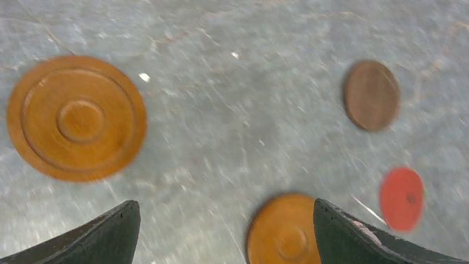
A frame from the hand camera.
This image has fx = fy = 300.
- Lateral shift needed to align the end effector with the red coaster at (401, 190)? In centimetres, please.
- Right by 23.3 centimetres
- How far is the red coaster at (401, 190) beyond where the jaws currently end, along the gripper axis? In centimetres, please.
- 14.9 centimetres
